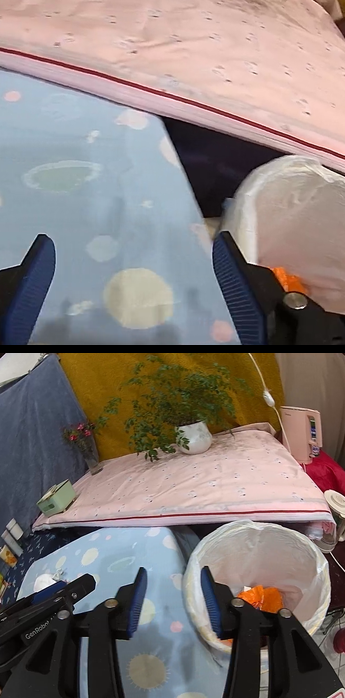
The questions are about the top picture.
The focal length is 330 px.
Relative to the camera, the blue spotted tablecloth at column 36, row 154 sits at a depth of 294 mm.
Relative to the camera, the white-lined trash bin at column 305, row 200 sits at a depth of 400 mm.
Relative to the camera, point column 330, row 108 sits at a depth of 440 mm.
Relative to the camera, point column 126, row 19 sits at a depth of 448 mm.
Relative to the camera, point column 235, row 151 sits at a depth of 412 mm.
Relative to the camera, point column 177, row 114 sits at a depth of 370 mm.
